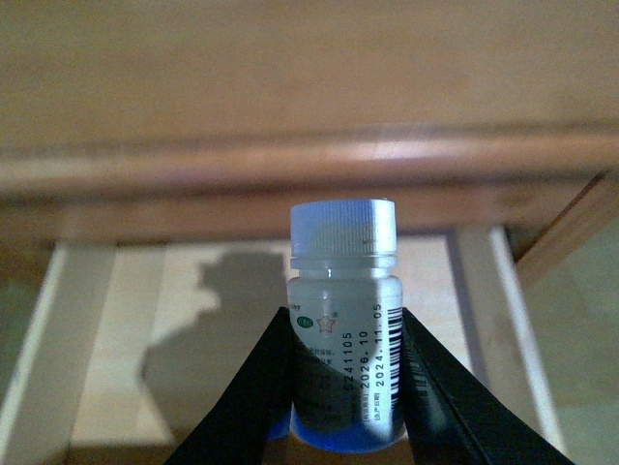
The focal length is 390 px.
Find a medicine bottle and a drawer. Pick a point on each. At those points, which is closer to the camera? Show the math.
Medicine bottle: pixel (344, 295), depth ≈ 8.1 cm
Drawer: pixel (142, 331), depth ≈ 33.5 cm
Compare the depths: 8.1 < 33.5
Closer to the camera: medicine bottle
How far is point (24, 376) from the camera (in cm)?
25.0
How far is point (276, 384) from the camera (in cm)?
7.2
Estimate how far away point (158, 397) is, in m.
0.311
